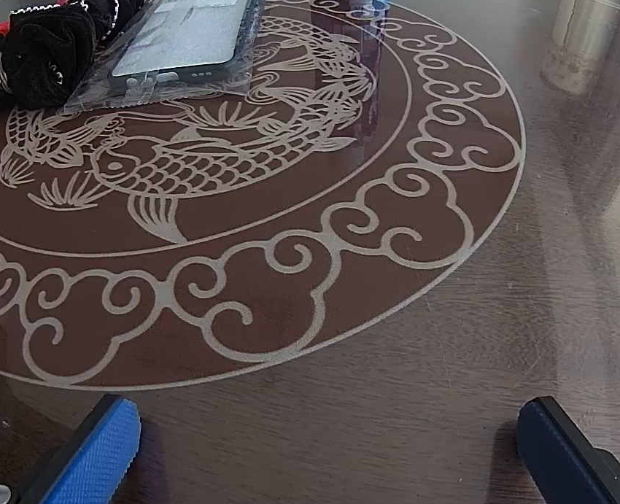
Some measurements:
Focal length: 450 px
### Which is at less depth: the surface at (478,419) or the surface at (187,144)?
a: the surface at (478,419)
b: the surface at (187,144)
a

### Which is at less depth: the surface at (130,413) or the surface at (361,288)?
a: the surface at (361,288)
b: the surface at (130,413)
b

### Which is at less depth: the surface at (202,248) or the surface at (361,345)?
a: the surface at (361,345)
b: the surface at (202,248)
a

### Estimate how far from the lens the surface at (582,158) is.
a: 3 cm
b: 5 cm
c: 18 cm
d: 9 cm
c

